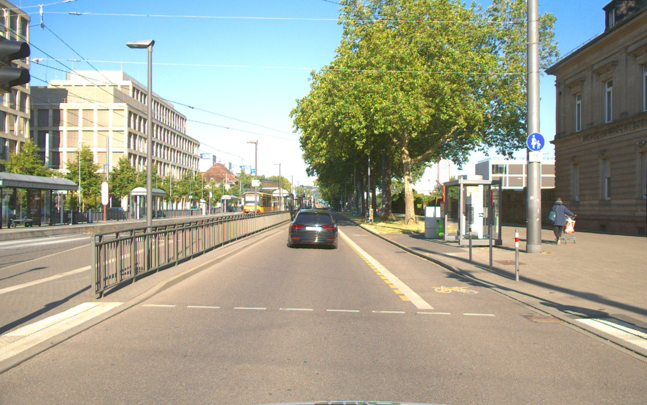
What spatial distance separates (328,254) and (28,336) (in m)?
12.1

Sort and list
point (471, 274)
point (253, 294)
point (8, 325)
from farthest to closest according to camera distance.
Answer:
point (471, 274) → point (253, 294) → point (8, 325)

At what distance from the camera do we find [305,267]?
44.7ft

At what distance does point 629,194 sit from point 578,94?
334 inches

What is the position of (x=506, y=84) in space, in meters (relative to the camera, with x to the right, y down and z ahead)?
(13.57, -8.29, 41.43)

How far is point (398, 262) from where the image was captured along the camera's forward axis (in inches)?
624

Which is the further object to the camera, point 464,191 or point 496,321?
point 464,191

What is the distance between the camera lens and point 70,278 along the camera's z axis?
35.5 ft

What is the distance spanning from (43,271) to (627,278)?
12957 mm

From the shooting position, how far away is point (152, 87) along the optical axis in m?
11.4

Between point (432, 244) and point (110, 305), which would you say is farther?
point (432, 244)

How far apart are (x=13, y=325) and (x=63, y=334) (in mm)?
935

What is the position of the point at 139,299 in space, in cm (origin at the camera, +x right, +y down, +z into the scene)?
(-290, 147, 834)

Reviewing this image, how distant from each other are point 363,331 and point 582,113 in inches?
1147

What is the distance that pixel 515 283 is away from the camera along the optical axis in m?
11.6

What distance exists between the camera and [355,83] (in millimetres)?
33147

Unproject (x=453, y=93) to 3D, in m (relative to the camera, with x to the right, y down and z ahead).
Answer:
(8.58, -6.92, 37.59)

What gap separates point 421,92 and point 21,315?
102ft

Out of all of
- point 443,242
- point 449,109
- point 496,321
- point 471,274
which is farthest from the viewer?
point 449,109

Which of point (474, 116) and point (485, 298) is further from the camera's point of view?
point (474, 116)

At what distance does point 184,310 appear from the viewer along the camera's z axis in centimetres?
780

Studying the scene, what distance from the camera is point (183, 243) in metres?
13.4

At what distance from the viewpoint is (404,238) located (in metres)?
25.6
